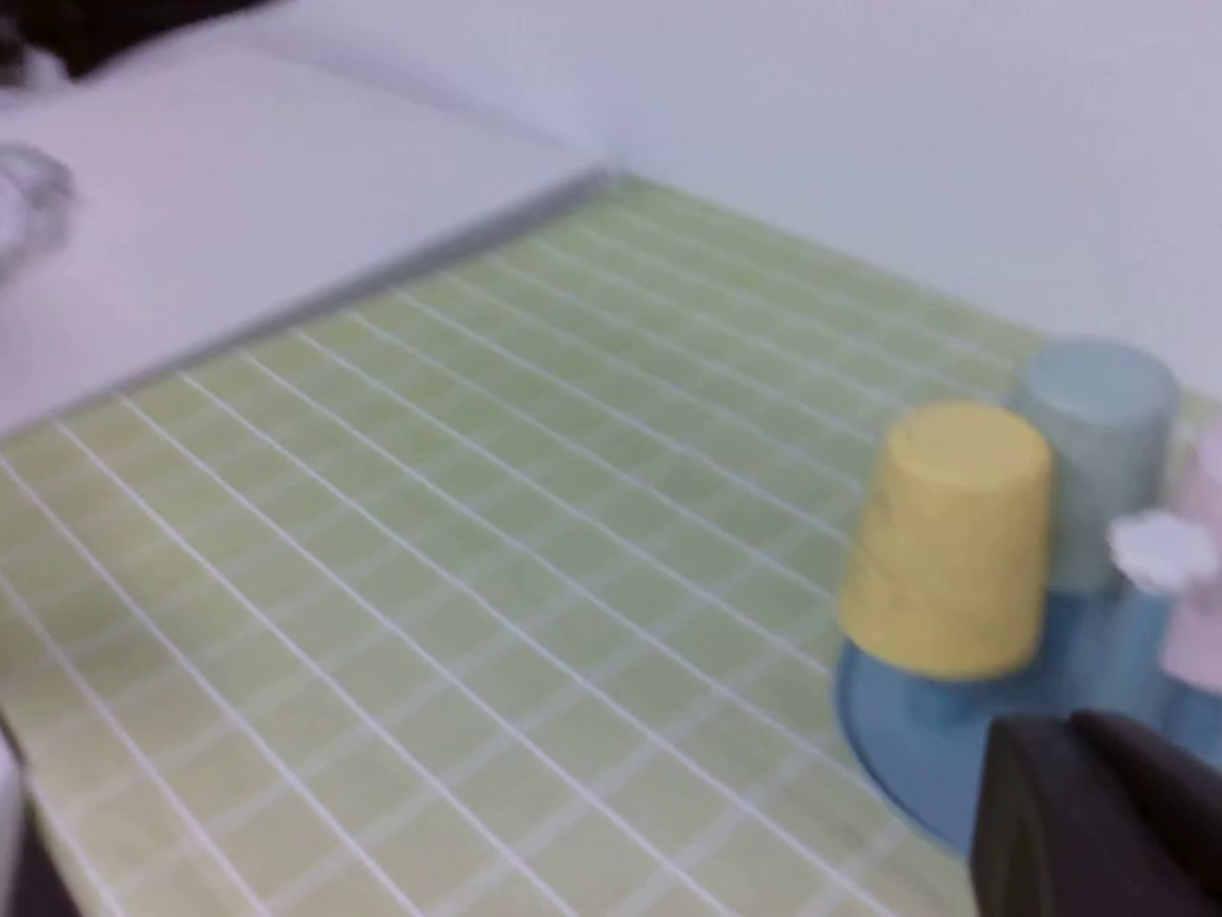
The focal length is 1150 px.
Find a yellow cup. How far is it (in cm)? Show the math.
Position in the image: (948, 568)
Opposite edges: (928, 677), (983, 405)
Size in pixels = sqrt((983 - 928)^2 + (677 - 405)^2) = 278 px
Real size: about 10.4 cm
Distance = focal length * real size / size in pixels = 1150 * 10.4 / 278 = 43.0 cm
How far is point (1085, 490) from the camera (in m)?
0.452
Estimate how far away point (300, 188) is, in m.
1.011
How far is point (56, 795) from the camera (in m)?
0.490
